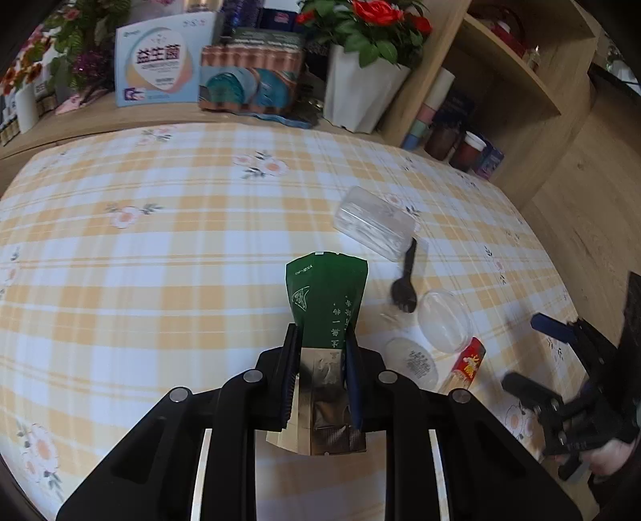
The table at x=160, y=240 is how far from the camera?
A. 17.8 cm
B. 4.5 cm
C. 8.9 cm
A
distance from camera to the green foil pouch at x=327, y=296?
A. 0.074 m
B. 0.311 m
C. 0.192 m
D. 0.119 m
D
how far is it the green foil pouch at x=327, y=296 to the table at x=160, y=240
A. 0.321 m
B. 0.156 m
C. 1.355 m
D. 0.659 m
B
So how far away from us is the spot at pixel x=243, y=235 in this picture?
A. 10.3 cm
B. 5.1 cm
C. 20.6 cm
C
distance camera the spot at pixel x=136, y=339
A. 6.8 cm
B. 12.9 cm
B
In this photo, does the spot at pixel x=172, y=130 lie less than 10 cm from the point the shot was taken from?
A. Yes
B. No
B
